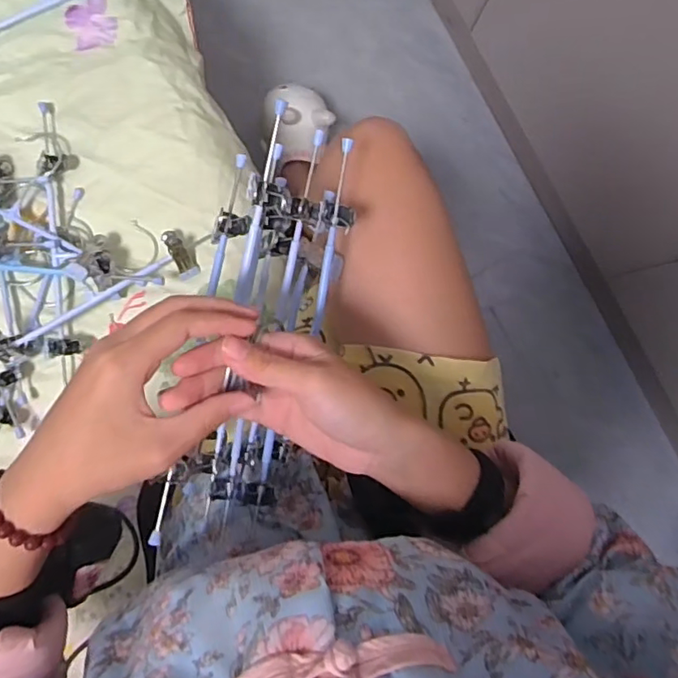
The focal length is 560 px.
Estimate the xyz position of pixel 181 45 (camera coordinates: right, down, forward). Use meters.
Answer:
(-0.172, -0.321, 0.615)

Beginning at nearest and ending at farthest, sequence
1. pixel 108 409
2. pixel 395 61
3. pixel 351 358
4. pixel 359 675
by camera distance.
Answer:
pixel 359 675 < pixel 108 409 < pixel 351 358 < pixel 395 61

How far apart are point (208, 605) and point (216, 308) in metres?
0.155

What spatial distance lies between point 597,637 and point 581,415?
2.764ft

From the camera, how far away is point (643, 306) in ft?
2.917

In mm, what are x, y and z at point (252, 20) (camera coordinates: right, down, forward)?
(-157, -578, 1024)

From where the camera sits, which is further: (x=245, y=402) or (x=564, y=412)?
(x=564, y=412)

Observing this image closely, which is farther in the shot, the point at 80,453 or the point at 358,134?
the point at 358,134

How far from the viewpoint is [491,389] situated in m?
0.456

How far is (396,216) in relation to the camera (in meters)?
0.449

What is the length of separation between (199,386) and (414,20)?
3.176 feet

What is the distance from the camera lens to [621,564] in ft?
1.194

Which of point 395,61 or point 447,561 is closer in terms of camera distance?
point 447,561

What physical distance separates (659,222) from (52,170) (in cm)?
77.1

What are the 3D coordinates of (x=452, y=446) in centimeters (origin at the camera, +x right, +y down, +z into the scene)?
(7.0, 6.6, 34.8)

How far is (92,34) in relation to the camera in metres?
0.573

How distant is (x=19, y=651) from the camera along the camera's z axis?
29.4 cm

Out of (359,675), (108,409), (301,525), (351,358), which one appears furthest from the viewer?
(351,358)

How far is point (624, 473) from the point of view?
105.0 centimetres

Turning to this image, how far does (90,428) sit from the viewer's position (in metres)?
0.290

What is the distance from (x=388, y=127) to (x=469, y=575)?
354 mm

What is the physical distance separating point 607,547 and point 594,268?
27.42 inches

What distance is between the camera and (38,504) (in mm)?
297
